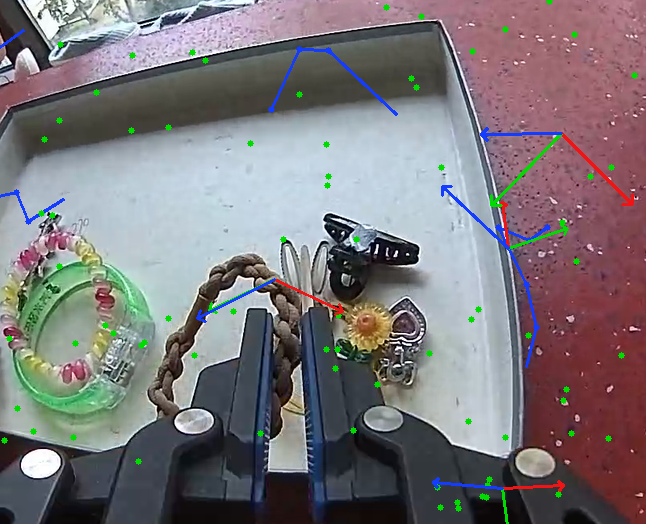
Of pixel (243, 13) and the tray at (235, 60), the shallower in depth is the tray at (235, 60).
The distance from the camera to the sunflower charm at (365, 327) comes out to 19 cm.
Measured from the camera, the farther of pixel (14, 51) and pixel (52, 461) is pixel (14, 51).
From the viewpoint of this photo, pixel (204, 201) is 25 cm away.
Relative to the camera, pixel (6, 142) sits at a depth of 28 cm.
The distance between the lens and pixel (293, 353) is 13 cm.
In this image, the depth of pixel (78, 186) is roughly 27 cm.
